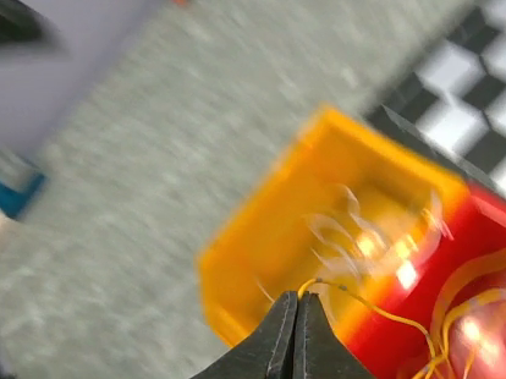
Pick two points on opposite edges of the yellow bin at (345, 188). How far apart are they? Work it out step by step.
Actual size ≈ 18.2 cm
Edges: (229, 345), (400, 145)
Apparent size = √((400 - 229)² + (345 - 145)²) = 263 px
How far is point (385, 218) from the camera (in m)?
0.366
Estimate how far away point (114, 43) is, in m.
0.636
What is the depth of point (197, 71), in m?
0.532
